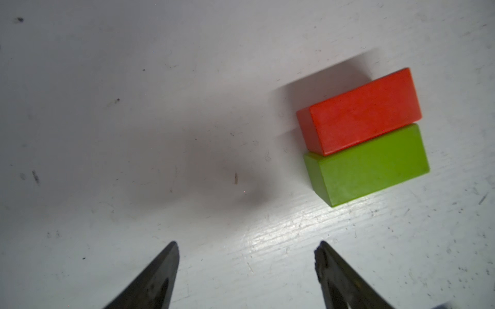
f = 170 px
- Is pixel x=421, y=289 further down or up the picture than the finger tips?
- Down.
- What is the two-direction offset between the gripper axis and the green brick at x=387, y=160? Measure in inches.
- Right by 3.2 in / up by 1.5 in.
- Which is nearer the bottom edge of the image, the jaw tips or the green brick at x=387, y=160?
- The jaw tips.
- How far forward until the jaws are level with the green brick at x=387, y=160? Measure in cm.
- 2.5 cm.
